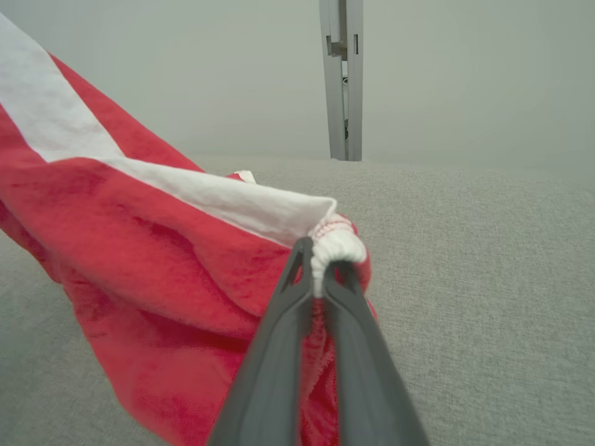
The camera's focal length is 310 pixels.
If you measured from the camera, would pixel (195, 318) or pixel (414, 65) be closer?
[A] pixel (414, 65)
[B] pixel (195, 318)
[B]

Give me the range from the camera to pixel (266, 67).
[A] 137 centimetres
[B] 277 centimetres
[C] 68 centimetres
[C]

Pixel (502, 111) from pixel (105, 199), distance?
[A] 68 centimetres
[B] 35 centimetres
[C] 9 centimetres
[D] 18 centimetres
[A]

Pixel (105, 199) is how far from the camera?
[A] 25 centimetres
[B] 15 centimetres
[C] 42 centimetres
[D] 9 centimetres
[B]

does pixel (502, 111) exceed 100 centimetres in distance from the camera
[A] Yes
[B] No
[B]

